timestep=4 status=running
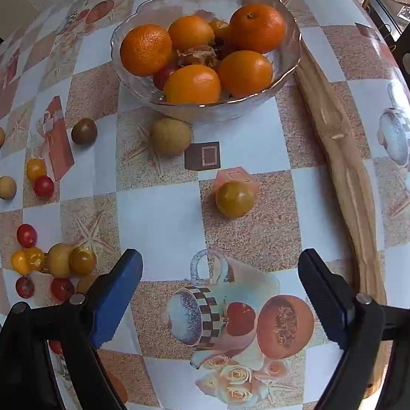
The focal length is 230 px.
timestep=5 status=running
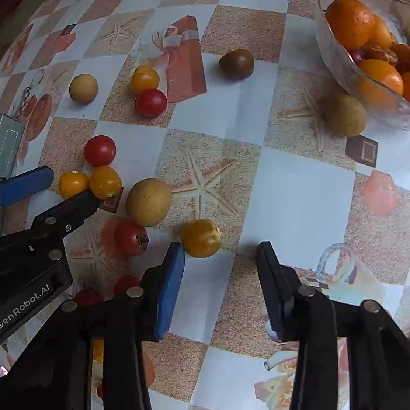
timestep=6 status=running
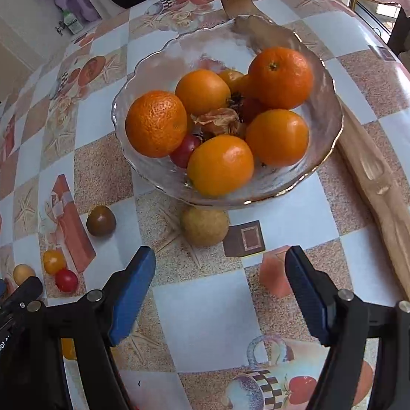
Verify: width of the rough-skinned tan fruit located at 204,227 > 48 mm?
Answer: No
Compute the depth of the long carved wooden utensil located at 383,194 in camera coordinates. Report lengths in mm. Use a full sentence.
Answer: Looking through the camera, the long carved wooden utensil located at 383,194 is about 115 mm away.
